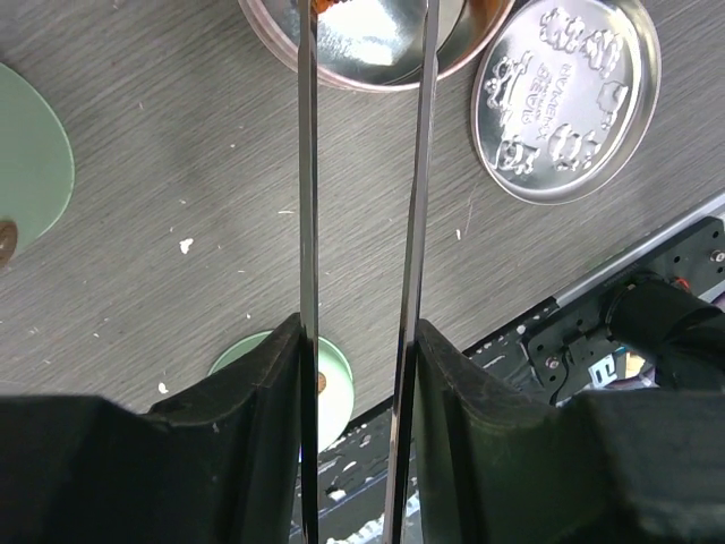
When pixel (620, 60) and pixel (330, 487) are compared by camera distance, the farther is pixel (330, 487).
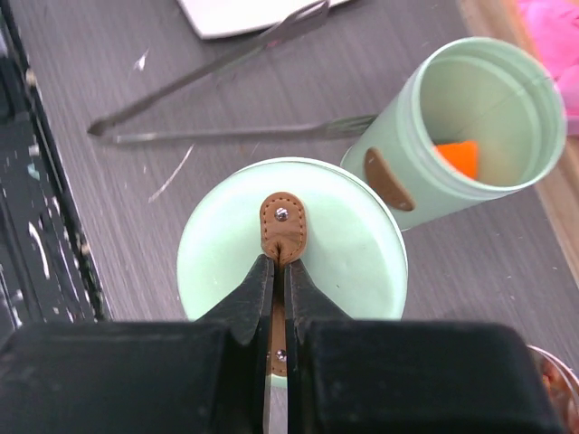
When pixel (516, 136) and pixel (414, 309) are compared by camera distance, the farther is pixel (414, 309).
